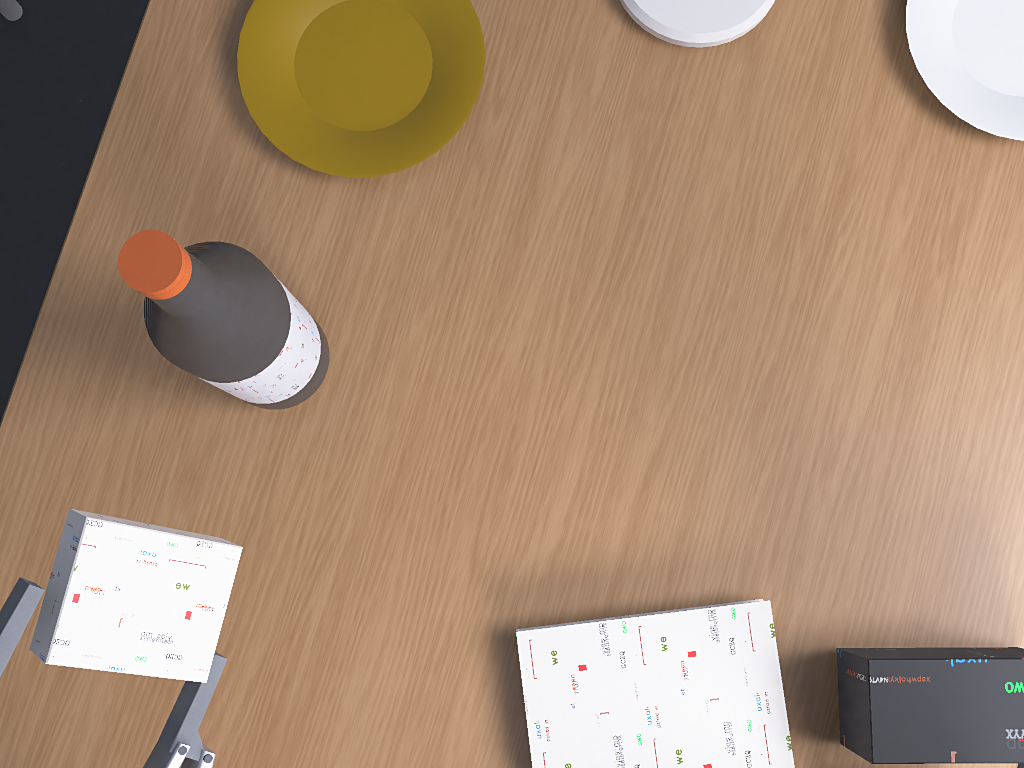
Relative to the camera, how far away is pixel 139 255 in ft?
1.855

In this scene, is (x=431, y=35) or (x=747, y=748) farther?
(x=431, y=35)

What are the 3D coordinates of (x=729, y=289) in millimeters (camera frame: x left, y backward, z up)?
(-156, -869, 68)

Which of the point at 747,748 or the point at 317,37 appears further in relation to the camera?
the point at 317,37

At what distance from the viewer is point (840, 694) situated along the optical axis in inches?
32.55

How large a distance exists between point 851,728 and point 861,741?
0.023 metres

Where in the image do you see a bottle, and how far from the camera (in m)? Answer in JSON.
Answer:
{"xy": [226, 319], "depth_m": 0.641}

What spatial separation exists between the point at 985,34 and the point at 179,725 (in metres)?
0.724

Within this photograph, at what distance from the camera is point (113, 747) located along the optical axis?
2.723 feet

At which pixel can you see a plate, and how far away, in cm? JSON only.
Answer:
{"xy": [360, 79], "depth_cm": 88.5}

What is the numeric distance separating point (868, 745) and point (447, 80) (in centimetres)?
53.5

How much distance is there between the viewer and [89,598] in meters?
0.567

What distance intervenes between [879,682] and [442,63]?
52.0 cm

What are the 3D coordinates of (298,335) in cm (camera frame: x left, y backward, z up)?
(13.0, -74.1, 3.0)

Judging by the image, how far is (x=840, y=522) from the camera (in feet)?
2.782

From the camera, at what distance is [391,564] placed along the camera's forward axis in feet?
2.772

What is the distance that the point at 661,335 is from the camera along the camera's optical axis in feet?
2.838

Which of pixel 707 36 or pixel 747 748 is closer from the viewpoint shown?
pixel 747 748

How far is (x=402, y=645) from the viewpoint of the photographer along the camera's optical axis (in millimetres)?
838
